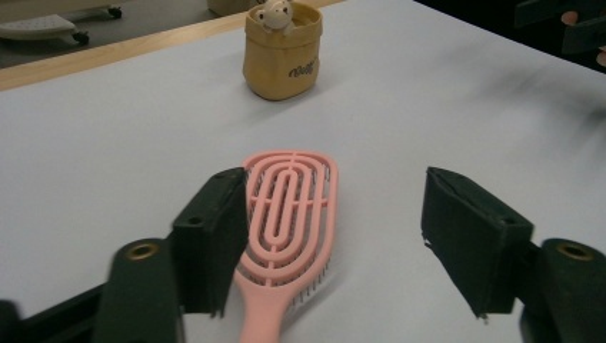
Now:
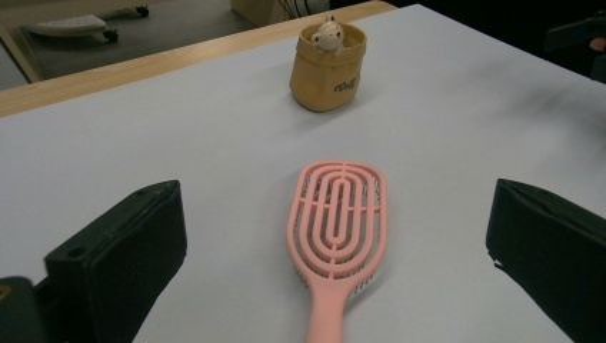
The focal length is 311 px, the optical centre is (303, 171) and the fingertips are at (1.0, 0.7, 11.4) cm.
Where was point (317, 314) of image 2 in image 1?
[249, 330]
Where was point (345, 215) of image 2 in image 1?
[288, 210]
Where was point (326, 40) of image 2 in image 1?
[272, 18]
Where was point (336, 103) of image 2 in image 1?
[294, 90]
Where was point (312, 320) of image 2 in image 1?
[242, 338]
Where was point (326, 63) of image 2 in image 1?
[276, 44]
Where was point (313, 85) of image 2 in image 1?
[265, 70]
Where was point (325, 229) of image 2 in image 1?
[264, 228]
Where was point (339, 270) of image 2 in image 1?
[278, 275]
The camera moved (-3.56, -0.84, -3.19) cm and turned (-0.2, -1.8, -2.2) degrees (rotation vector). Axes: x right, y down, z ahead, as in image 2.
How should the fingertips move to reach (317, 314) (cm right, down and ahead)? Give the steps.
Same point in image 1: (249, 330)
Lens distortion: small
Corrected for the turn = (249, 330) rotated by (0.2, 1.8, 2.2) degrees = (253, 326)
Parallax in x = 253 - 317 = -64 px
Pixels from centre = 253 - 303 = -50 px
Depth = (focal length * move right - pixels from centre * move ahead) / parallax = (311 * (-3.56) - (-50) * (-3.19)) / (-64) = (-1107.16 - 159.5) / (-64) = -1266.66 / (-64) = 19.8 cm
Right of the camera = (x - centre x) * depth / focal length = (317 - 303) * 19.8 / 311 = 0.9 cm
Down from the camera = (y - centre y) * depth / focal length = (314 - 171) * 19.8 / 311 = 9.1 cm
Offset = (right, down, depth) - fingertips = (0.9, 9.1, 19.8) - (1.0, 0.7, 11.4) = (-0.1, 8.4, 8.4) cm
If I closed now, would that point be between the fingertips? no
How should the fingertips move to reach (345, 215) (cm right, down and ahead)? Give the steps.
Same point in image 1: (288, 210)
Lens distortion: small
Corrected for the turn = (288, 210) rotated by (0.2, 1.8, 2.2) degrees = (296, 208)
Parallax in x = 296 - 345 = -49 px
Pixels from centre = 296 - 303 = -7 px
Depth = (focal length * move right - pixels from centre * move ahead) / parallax = (311 * (-3.56) - (-7) * (-3.19)) / (-49) = (-1107.16 - 22.33) / (-49) = -1129.49 / (-49) = 23.1 cm
Right of the camera = (x - centre x) * depth / focal length = (345 - 303) * 23.1 / 311 = 3.1 cm
Down from the camera = (y - centre y) * depth / focal length = (215 - 171) * 23.1 / 311 = 3.3 cm
Offset = (right, down, depth) - fingertips = (3.1, 3.3, 23.1) - (1.0, 0.7, 11.4) = (2.1, 2.6, 11.7) cm
If I closed now, would that point be between the fingertips? no
